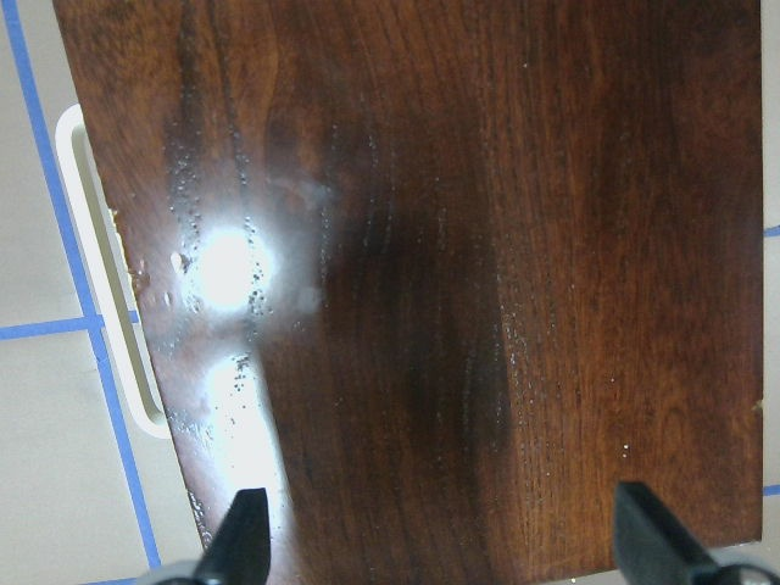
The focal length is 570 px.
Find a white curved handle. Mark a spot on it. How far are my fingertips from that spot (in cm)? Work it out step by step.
Where the fingertips would meet: pixel (437, 497), depth: about 16.0 cm
White curved handle: pixel (71, 134), depth: about 25.5 cm
Forward = object depth - fingertip depth = 25.5 - 16.0 = 9.5 cm
Right of the fingertips: about -15.8 cm
Down from the fingertips: about -13.0 cm
Distance = sqrt(forward^2 + right^2 + down^2) = sqrt(9.5^2 + (-15.8)^2 + (-13.0)^2) = 22.6 cm
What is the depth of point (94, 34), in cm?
20.4
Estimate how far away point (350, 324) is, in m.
0.234
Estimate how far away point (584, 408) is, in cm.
24.8
